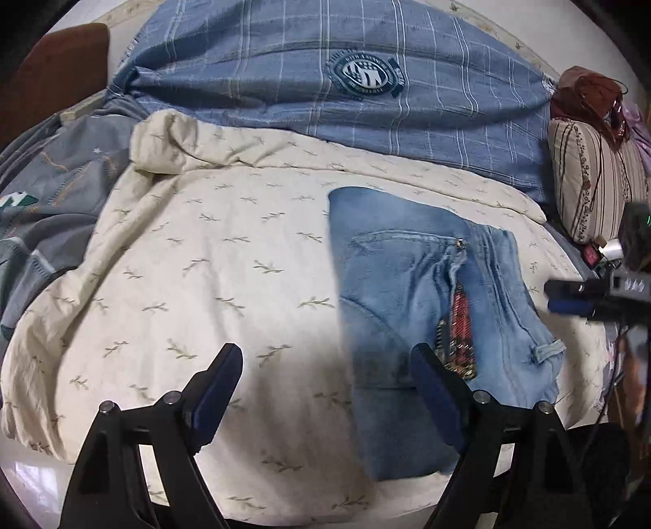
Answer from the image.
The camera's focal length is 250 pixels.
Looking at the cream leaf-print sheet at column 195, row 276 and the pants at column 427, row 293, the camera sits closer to the pants.
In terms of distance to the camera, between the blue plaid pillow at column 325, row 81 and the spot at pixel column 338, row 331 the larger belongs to the blue plaid pillow at column 325, row 81.
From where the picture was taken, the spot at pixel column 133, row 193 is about 24.4 centimeters away.
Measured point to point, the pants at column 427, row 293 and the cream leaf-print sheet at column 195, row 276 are 18.6 centimeters apart.
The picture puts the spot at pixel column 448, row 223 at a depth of 19.1 centimeters.
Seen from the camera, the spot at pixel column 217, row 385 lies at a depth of 8.1 centimeters.
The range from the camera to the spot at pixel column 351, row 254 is 17.7 centimeters.
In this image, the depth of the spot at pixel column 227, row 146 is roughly 34.3 centimeters.
